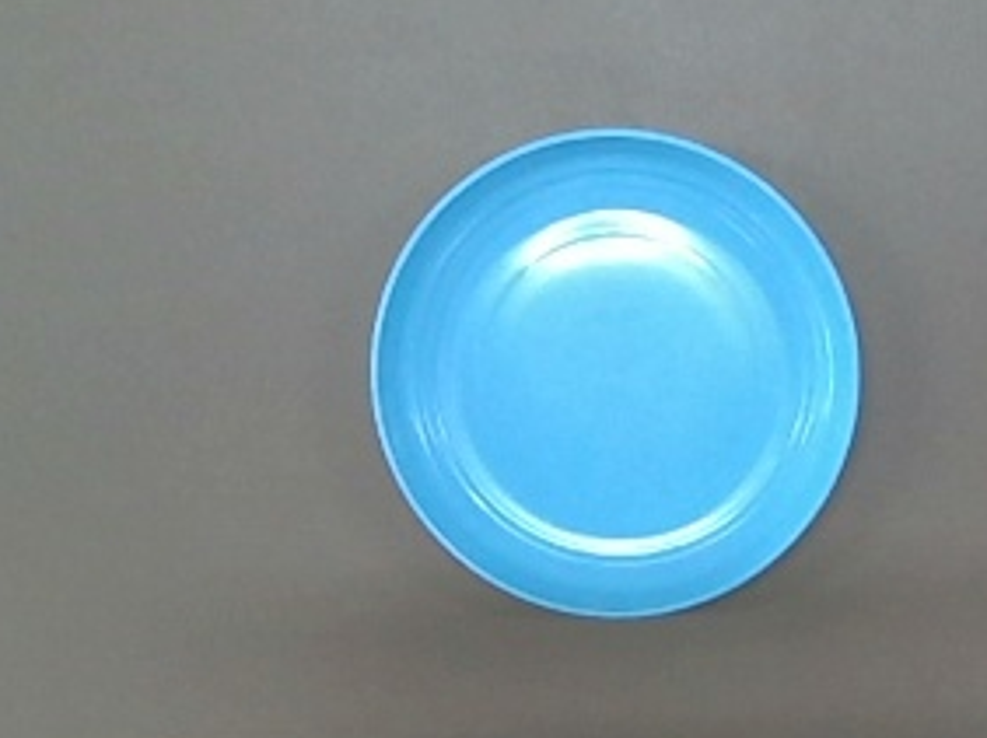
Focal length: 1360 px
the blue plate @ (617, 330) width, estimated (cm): 19.5
